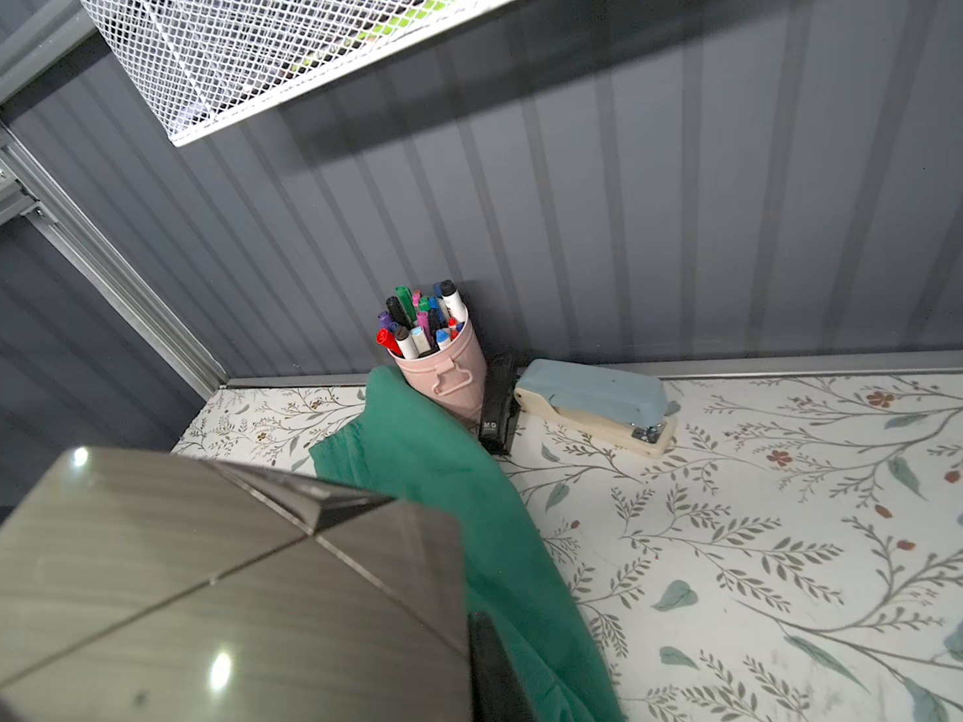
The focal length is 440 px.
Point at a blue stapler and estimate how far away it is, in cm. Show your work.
Position in the image: (608, 403)
Opposite edges: (586, 432), (607, 369)
Span in the image = √((607 - 586)² + (432 - 369)²) = 66 px
Real span ≈ 6.4 cm
Depth = focal length × real span / span in the image = 440 × 6.4 / 66 = 42.7 cm
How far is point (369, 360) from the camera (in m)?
0.662
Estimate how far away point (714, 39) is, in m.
0.295
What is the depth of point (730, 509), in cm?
35.2
